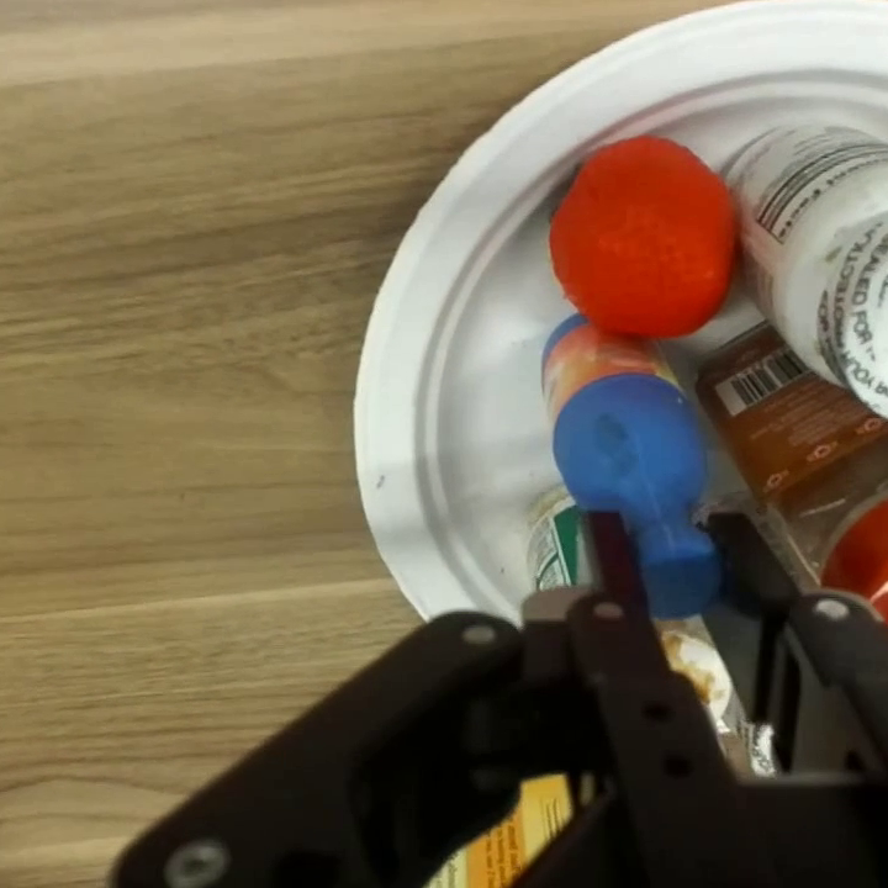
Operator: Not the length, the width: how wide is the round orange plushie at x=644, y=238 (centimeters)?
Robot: Approx. 4.2 centimeters.
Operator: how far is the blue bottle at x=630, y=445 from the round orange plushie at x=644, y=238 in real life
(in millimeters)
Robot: Approx. 48 millimeters.
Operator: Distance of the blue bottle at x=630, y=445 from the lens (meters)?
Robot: Approx. 0.181 meters.
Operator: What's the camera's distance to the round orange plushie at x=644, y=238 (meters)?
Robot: Approx. 0.196 meters.
